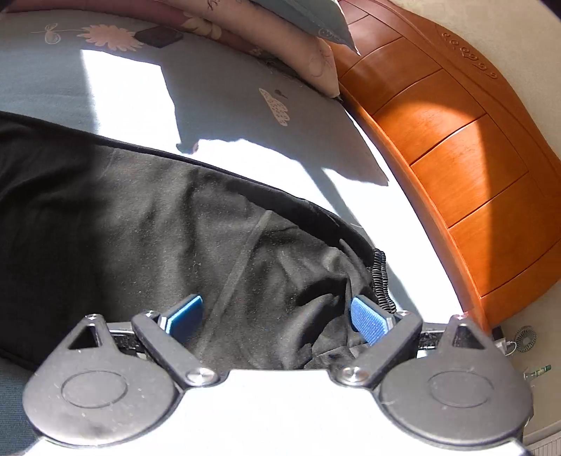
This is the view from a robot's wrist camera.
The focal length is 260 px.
How far away does the grey-blue printed bedsheet near 218,87 sit from the point where this was shot in centimetres? No need to be exact.
=> approx. 39 cm
Give me the range from the camera to point 287,85. Use centimetres. No need to be exact.
=> approx. 62 cm
Where along the depth axis is the wooden headboard near 455,158, counting from the camera in centimetres? No need to be exact.
=> approx. 69 cm
what is the distance from camera to point 362,218 minus the distance to point 109,122
Use centimetres. No need to be exact.
=> approx. 25 cm
Tell me how much more distant point 340,100 is than point 172,135. Use centimetres. No need to be exact.
=> approx. 63 cm
I want to know how far point 206,126 is from the camera. Use centimetres. No need to be exact.
=> approx. 32 cm
